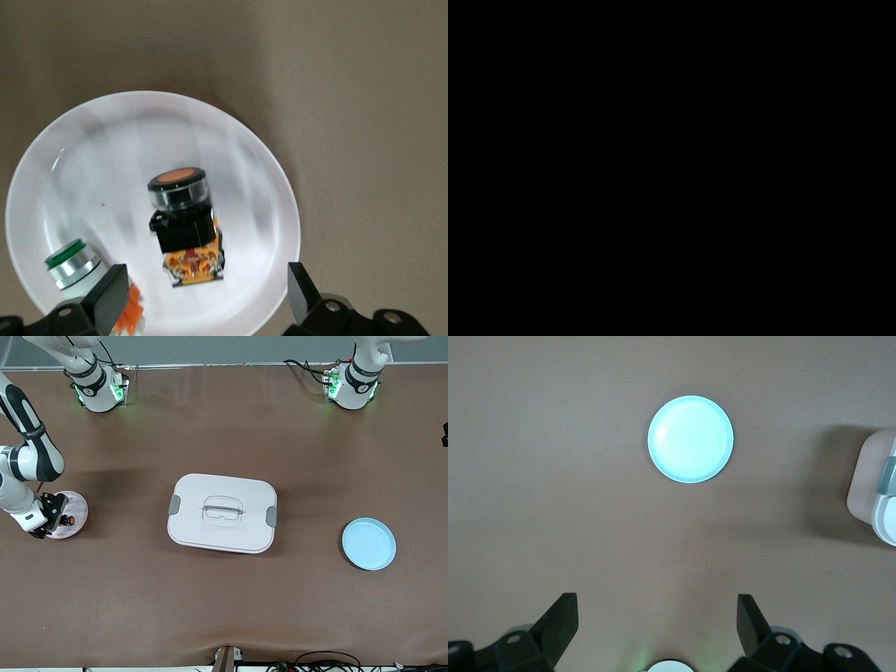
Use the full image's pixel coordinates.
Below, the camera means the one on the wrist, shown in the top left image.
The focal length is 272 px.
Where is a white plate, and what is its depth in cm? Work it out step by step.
Pixel: (230, 139)
Edges: (6, 213), (298, 213)
Size in pixels = 298 − 6 = 292 px
Real size ≈ 18.0 cm
Depth = focal length × real size ÷ size in pixels = 272 × 18.0 ÷ 292 = 16.8 cm
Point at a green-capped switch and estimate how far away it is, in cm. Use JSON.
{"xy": [70, 263], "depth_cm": 16.3}
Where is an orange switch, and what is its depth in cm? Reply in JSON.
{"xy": [184, 220], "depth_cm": 15.4}
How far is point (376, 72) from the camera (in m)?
0.165
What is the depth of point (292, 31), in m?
0.161
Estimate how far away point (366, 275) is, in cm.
19.5
